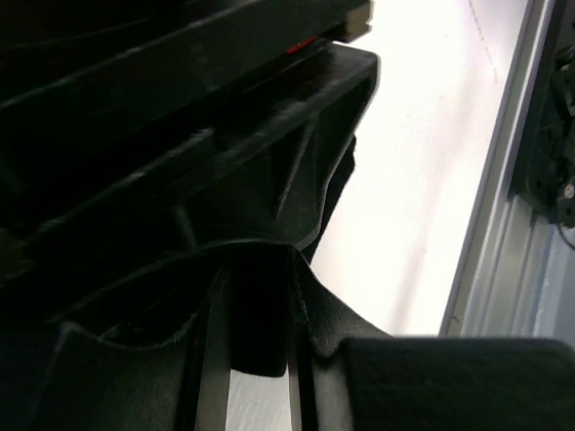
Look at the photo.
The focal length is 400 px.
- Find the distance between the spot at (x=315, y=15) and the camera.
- around 70mm
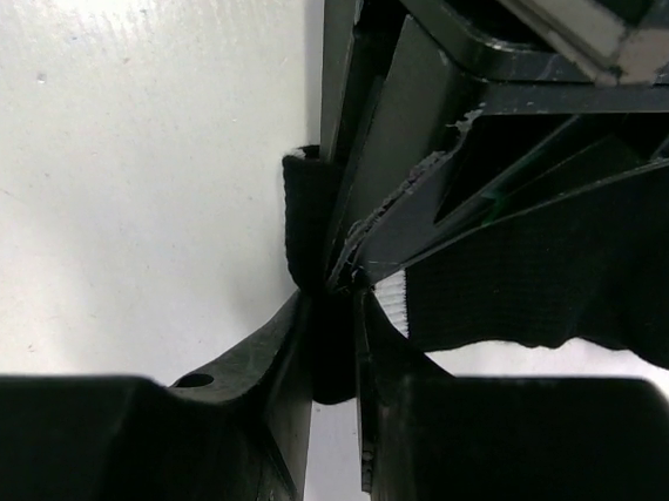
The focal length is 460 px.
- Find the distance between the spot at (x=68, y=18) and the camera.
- around 116mm
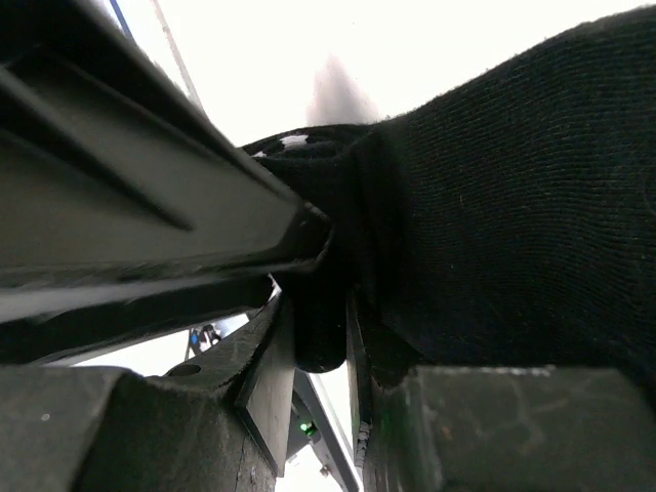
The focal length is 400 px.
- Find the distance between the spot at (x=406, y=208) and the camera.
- around 106mm
